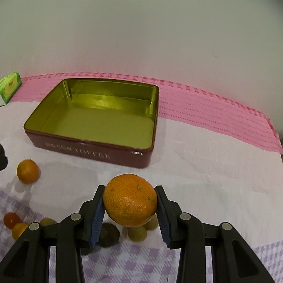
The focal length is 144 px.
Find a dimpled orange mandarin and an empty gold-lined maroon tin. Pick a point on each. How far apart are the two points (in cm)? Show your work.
Dimpled orange mandarin: at (130, 199), depth ≈ 8.8 cm
Empty gold-lined maroon tin: at (94, 115), depth ≈ 28.7 cm
Difference in the image plane ≈ 13.3 cm
Depth difference = 28.7 − 8.8 = 19.9 cm
Total distance = √(difference in the image plane² + depth difference²) = √(13.3² + 19.9²) = 23.9 cm
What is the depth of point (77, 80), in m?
0.289
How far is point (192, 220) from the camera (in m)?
0.069
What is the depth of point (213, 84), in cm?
33.0
